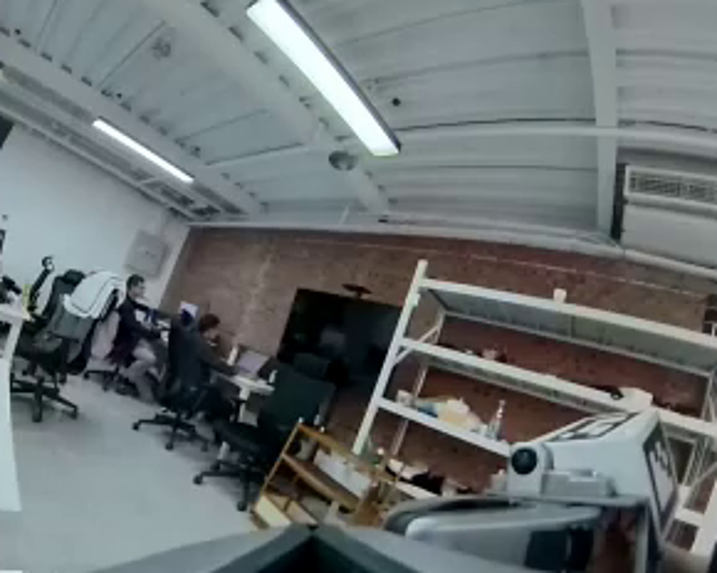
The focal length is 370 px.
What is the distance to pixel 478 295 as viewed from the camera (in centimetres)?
214.2

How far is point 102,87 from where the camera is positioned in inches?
111.93

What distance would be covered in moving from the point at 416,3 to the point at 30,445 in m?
3.056

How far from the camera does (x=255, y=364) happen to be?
10.478 feet

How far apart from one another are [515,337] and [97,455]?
2.817m

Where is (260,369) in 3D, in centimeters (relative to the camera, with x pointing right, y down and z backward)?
(-84.7, 71.4, -310.0)

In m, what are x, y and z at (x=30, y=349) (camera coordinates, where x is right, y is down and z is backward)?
(-2.125, 0.347, -1.878)

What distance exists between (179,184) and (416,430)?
3.818m

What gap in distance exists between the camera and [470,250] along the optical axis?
2.902 meters

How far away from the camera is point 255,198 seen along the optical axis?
4.455 meters

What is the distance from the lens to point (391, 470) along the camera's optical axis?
207.4 centimetres

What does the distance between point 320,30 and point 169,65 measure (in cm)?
134.3

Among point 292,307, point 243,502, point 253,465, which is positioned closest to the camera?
point 243,502

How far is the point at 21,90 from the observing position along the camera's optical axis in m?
2.694

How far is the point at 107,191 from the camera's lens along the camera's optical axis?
4.229 meters

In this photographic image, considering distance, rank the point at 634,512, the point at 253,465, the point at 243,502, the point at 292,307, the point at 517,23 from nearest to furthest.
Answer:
the point at 634,512 < the point at 517,23 < the point at 243,502 < the point at 253,465 < the point at 292,307

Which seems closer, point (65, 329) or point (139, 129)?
point (65, 329)

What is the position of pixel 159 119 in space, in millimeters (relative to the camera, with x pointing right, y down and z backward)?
(-1890, -1693, -3268)

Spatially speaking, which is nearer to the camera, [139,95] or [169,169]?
[139,95]

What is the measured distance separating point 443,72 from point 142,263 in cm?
437.4

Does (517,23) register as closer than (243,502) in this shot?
Yes

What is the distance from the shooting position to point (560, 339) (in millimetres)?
2297

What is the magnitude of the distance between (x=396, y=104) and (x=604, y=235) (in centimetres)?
164.3
